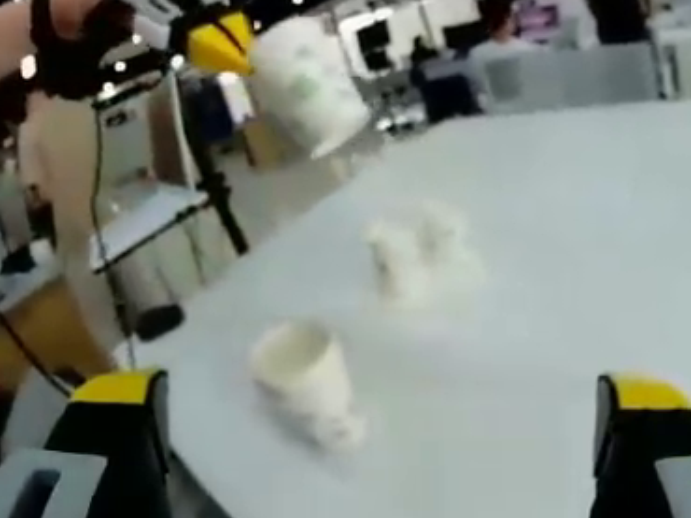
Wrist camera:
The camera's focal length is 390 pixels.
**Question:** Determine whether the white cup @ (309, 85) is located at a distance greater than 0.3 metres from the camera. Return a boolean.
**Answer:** False

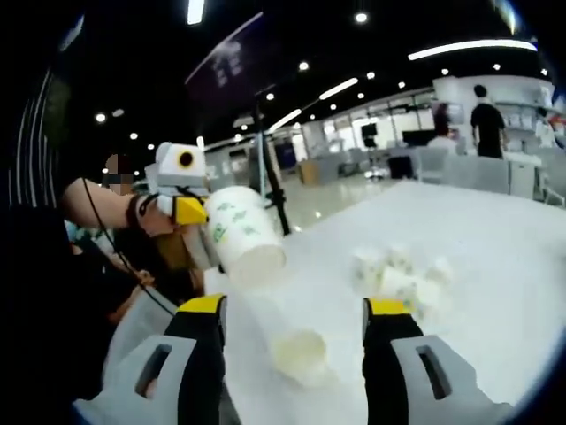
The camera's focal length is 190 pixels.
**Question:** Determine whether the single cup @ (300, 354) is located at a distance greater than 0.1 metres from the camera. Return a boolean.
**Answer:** True

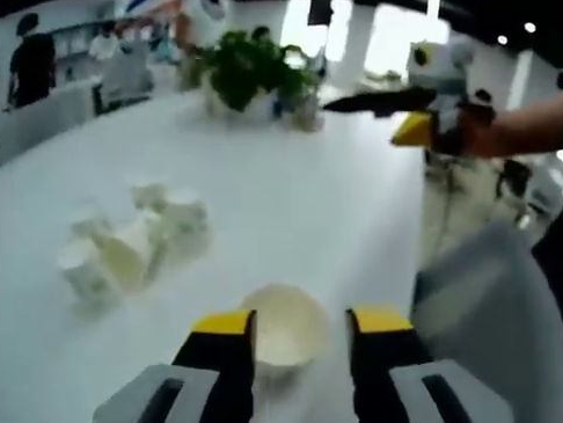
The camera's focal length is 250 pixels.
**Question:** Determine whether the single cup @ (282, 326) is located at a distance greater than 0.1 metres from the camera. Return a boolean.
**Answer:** True

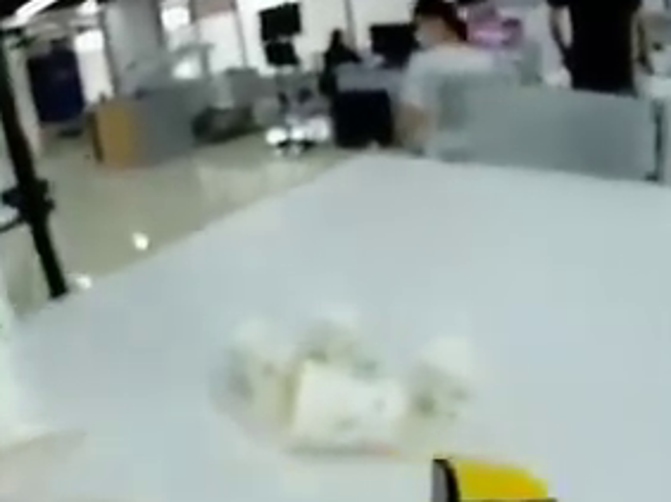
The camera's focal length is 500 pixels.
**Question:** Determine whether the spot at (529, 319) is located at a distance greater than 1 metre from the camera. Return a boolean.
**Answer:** False

